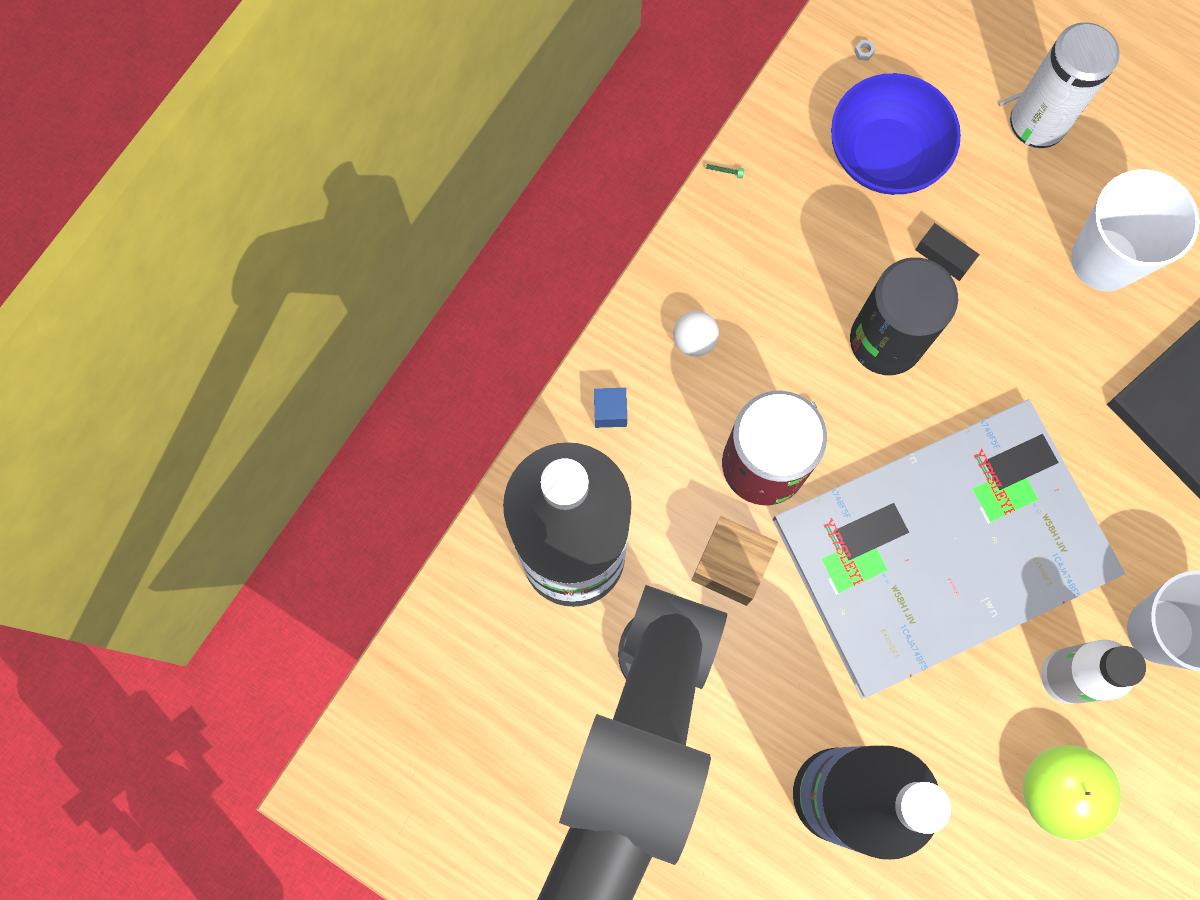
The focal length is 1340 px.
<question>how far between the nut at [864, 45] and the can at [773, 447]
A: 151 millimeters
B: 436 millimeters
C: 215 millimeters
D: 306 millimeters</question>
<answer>B</answer>
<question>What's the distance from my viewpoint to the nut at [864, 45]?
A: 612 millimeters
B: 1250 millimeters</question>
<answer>B</answer>
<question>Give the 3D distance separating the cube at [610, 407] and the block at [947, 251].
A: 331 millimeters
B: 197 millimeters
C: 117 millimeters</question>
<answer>A</answer>
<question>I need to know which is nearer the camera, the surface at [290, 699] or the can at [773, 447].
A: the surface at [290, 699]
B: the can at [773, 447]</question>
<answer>B</answer>
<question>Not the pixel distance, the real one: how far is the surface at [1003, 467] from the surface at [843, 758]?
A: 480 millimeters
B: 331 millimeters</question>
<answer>B</answer>
